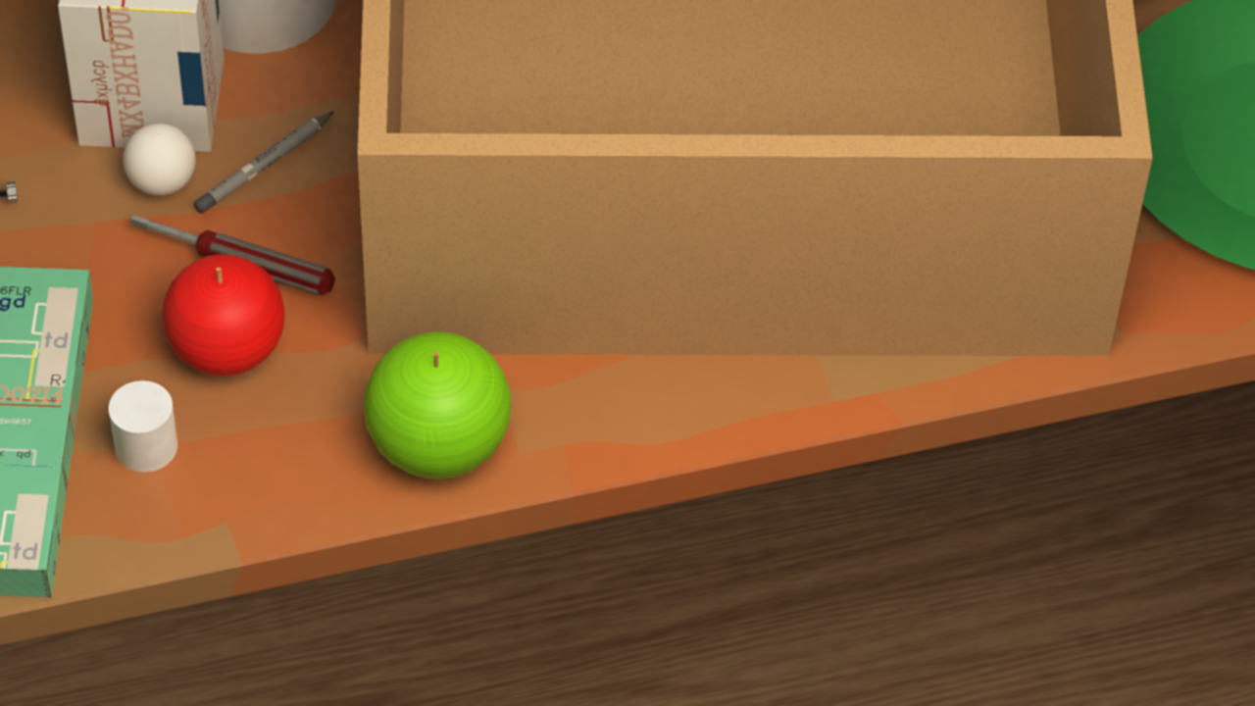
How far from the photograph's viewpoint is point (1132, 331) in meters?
2.013

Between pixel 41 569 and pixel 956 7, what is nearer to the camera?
pixel 41 569

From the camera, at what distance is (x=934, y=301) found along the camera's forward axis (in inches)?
77.18

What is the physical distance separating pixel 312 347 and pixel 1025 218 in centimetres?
39.1

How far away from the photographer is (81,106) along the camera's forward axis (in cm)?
204.2

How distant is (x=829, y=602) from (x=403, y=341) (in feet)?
3.489

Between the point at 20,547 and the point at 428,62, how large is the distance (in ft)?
1.315

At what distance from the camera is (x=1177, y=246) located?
2.048 m

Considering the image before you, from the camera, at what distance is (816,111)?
2.095 meters

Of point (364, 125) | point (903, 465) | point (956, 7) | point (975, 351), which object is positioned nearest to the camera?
point (364, 125)

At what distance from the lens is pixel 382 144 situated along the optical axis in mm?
1858

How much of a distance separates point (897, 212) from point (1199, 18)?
0.322 metres

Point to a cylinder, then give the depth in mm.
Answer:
[143, 426], 1916 mm

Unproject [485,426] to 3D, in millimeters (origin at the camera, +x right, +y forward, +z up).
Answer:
(-73, 1903, -38)

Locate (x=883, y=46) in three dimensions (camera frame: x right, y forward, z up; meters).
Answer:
(0.147, 2.125, 0.176)

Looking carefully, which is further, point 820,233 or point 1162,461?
point 1162,461

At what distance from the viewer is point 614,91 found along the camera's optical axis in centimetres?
210.0

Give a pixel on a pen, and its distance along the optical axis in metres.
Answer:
[260,163], 2.057 metres

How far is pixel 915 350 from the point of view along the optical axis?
1.996 meters
